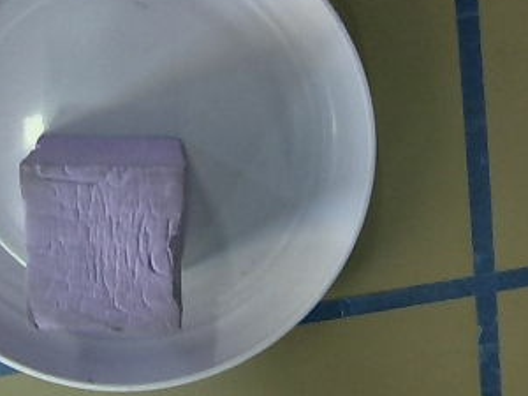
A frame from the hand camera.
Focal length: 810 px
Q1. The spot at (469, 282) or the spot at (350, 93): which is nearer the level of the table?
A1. the spot at (469, 282)

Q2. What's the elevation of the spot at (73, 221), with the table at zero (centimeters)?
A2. 3.7 cm

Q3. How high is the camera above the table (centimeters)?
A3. 33.6 cm

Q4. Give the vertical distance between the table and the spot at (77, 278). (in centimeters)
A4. 3.9 cm

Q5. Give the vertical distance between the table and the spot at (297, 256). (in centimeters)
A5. 1.5 cm

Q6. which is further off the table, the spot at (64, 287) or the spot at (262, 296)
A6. the spot at (64, 287)

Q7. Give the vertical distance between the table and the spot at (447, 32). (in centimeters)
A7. 0.0 cm

